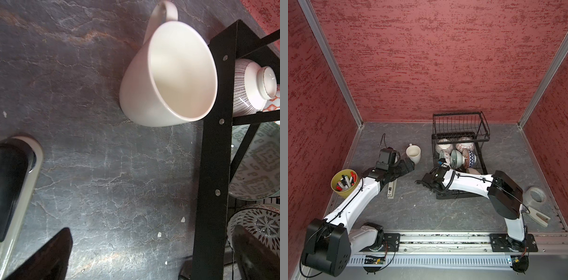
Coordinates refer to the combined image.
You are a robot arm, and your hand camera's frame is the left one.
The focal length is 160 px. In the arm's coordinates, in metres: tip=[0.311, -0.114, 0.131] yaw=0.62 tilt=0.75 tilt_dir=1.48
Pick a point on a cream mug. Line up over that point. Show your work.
Cream mug: at (173, 74)
Where the gripper would land: (97, 194)
Offset right in the image ≈ 0.071 m
Offset up in the image ≈ 0.135 m
Image right, in the arm's axes = (cos(yaw), sin(yaw)) = (cos(0.62), sin(0.62)) = (0.814, 0.581)
Image up, in the arm's axes = (-sin(yaw), cos(yaw)) = (-0.581, 0.814)
Move = offset right × image right + offset up × image up = 0.071 × (0.814, 0.581) + 0.135 × (-0.581, 0.814) = (-0.021, 0.151) m
New position = tip + move = (0.311, -0.114) + (-0.021, 0.151) = (0.290, 0.037) m
Length of the move = √((-0.021)² + 0.151²) = 0.152 m
Already lined up (within 0.02 m)? 0.152 ≥ 0.02, so no
